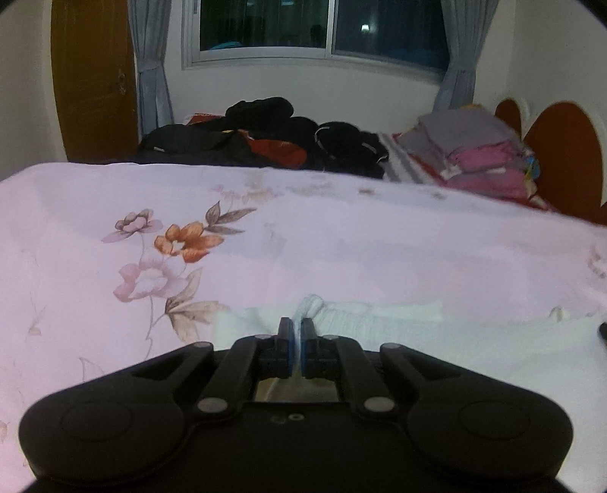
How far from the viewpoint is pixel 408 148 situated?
1.316 m

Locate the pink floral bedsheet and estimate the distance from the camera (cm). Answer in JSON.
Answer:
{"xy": [341, 235], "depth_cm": 24.4}

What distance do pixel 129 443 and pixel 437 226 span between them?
0.300 meters

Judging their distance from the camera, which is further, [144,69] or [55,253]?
[144,69]

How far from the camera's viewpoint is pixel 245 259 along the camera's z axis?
0.212 metres

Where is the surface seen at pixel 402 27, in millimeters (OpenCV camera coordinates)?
(633, -1368, 1177)

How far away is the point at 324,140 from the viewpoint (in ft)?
3.203

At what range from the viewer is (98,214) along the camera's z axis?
0.244 meters

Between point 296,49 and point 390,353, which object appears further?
point 296,49

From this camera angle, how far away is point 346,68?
1365mm

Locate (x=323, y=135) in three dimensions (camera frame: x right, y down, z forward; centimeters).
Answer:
(9.9, -44.7, 97.8)

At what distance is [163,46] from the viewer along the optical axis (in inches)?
47.44

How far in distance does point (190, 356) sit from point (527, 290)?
28.3cm

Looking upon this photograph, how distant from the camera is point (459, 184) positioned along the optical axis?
3.273 feet

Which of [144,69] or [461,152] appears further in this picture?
[144,69]

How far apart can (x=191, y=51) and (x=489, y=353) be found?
191.3cm

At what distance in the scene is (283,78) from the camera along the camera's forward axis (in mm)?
1417

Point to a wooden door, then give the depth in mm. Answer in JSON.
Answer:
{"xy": [95, 76], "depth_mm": 1271}

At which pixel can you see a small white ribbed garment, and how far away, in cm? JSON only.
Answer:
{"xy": [379, 322], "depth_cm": 17.5}

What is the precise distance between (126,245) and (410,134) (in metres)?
1.575

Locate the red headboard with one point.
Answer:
(561, 159)
